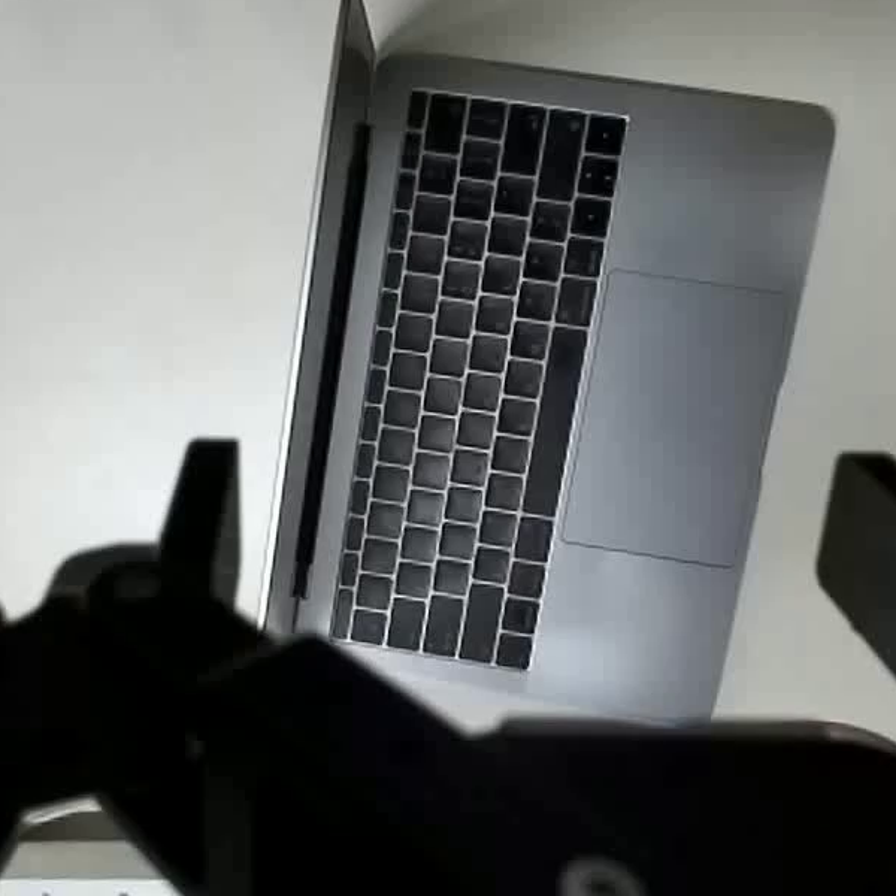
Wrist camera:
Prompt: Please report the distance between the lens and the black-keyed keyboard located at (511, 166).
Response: 51.9 cm

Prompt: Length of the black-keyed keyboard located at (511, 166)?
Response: 27.7 cm

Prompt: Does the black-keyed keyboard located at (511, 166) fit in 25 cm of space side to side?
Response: yes

